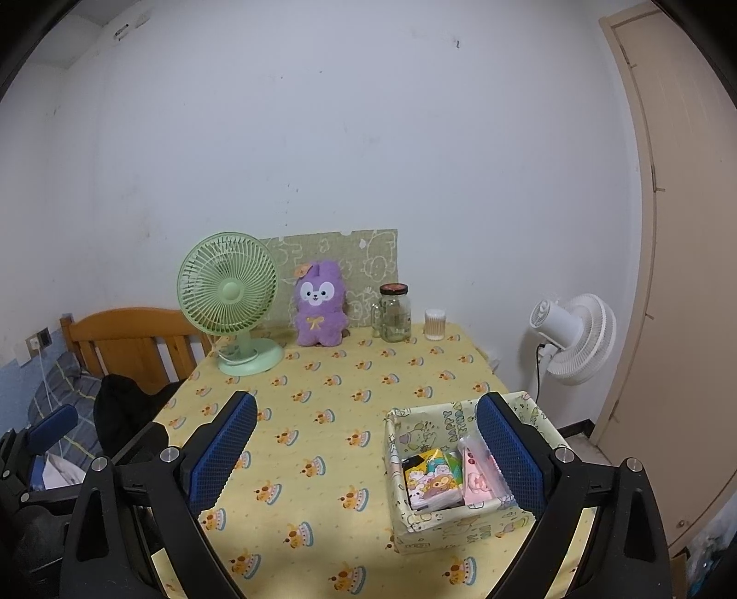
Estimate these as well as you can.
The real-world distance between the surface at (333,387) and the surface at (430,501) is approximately 349 mm.
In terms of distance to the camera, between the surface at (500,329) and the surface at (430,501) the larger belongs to the surface at (500,329).
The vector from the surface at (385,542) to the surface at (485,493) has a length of 123 mm.
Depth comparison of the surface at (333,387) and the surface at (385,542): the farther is the surface at (333,387).
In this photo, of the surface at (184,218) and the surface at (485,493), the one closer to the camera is the surface at (485,493).
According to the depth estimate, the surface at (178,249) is 716 mm from the camera.
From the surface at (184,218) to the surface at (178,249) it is 99 mm.
